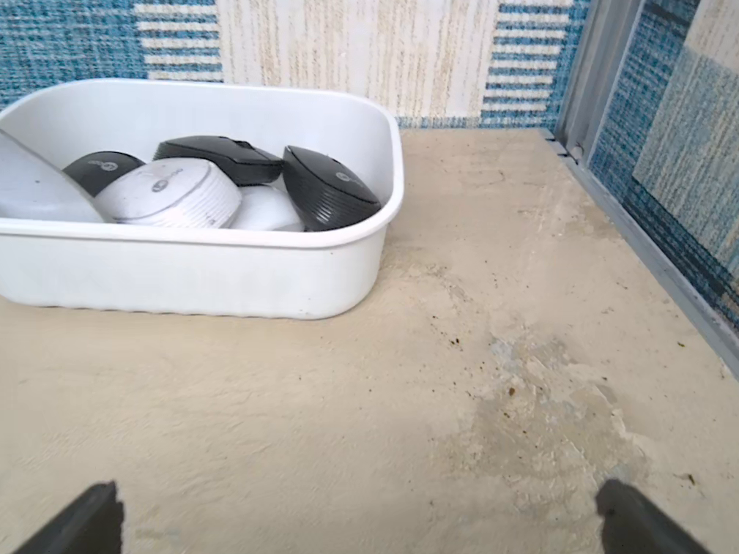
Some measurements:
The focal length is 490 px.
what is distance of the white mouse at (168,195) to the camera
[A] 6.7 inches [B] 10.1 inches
[B]
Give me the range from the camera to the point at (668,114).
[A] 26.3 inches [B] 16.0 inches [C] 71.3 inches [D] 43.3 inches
[B]
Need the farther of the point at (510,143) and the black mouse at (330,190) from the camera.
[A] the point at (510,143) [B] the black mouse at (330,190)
[A]
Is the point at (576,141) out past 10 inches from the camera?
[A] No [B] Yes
[B]
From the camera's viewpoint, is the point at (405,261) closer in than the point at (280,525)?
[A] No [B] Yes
[A]
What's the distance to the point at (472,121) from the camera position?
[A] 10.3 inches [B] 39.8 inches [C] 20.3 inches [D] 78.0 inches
[C]
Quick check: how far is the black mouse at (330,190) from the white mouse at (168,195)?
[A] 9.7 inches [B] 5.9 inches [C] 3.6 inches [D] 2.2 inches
[C]
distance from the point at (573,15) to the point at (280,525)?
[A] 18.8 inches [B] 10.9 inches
[A]
